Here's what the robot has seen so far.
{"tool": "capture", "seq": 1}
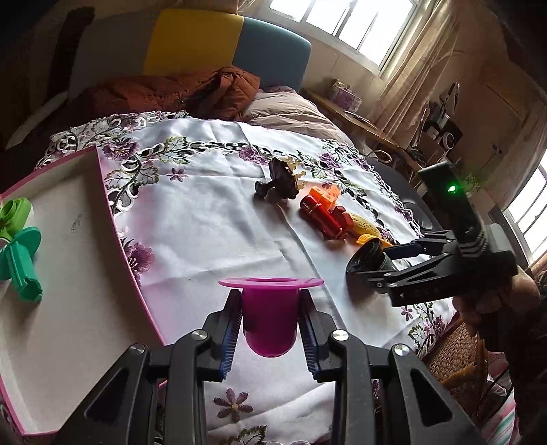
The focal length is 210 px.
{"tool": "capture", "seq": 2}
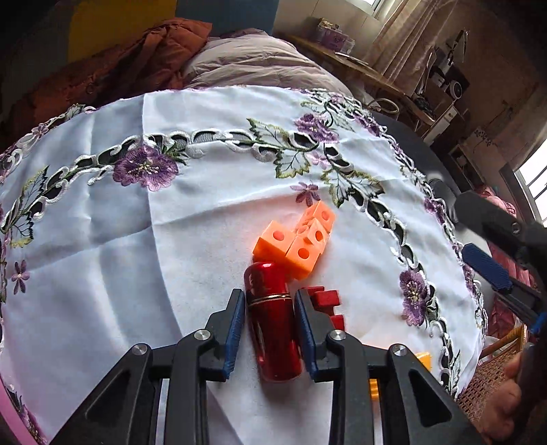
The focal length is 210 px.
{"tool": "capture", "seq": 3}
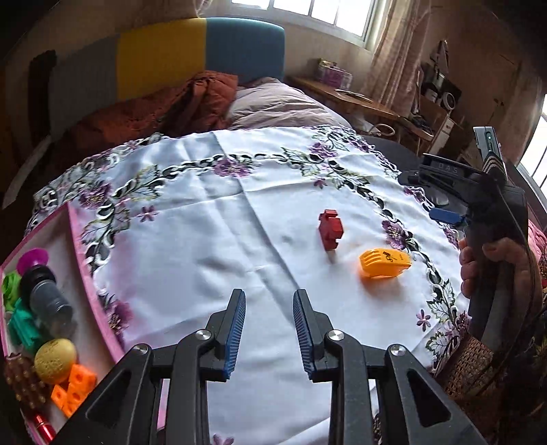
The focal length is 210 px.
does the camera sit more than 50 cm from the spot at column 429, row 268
nope
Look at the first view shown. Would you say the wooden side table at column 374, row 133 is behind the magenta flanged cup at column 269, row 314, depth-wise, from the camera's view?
yep
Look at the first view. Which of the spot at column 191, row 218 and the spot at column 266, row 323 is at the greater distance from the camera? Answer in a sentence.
From the camera's viewpoint, the farther of the spot at column 191, row 218 and the spot at column 266, row 323 is the spot at column 191, row 218.
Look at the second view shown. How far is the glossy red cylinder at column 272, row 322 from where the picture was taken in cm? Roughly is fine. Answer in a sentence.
In camera coordinates, the glossy red cylinder at column 272, row 322 has a depth of 11 cm.
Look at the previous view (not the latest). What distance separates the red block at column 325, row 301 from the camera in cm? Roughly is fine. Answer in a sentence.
Along the camera's viewing axis, the red block at column 325, row 301 is 11 cm out.
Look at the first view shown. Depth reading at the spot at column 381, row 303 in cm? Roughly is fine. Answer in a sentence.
The spot at column 381, row 303 sits 24 cm from the camera.
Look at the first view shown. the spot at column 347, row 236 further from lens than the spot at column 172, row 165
yep
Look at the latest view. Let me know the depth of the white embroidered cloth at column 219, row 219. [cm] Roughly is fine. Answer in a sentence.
The image puts the white embroidered cloth at column 219, row 219 at a depth of 25 cm.
